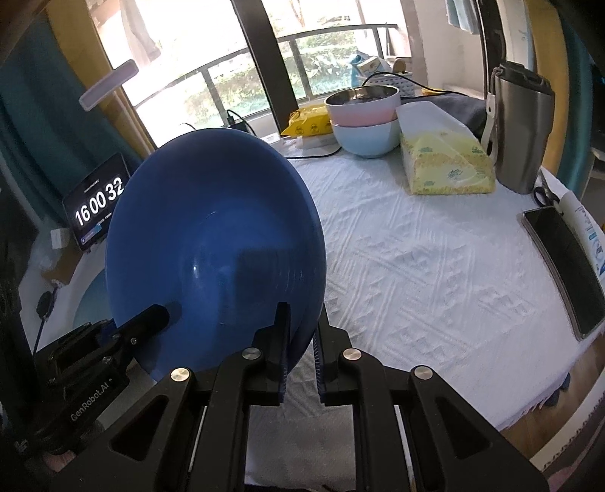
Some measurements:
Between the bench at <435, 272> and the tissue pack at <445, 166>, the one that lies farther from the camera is the tissue pack.
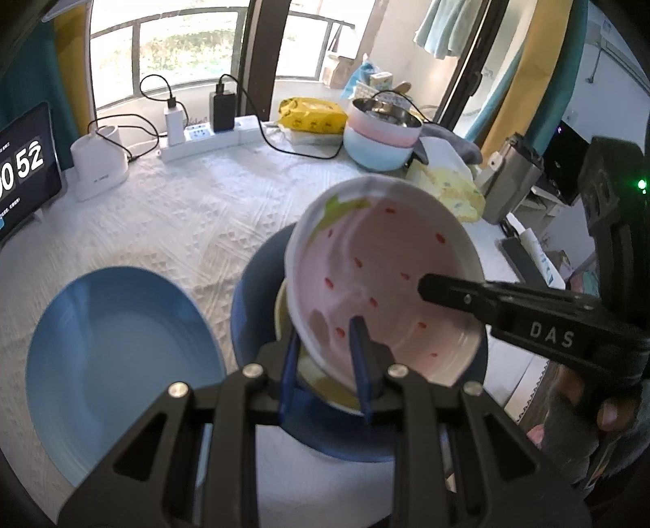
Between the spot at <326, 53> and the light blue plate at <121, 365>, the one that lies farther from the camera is the spot at <326, 53>.
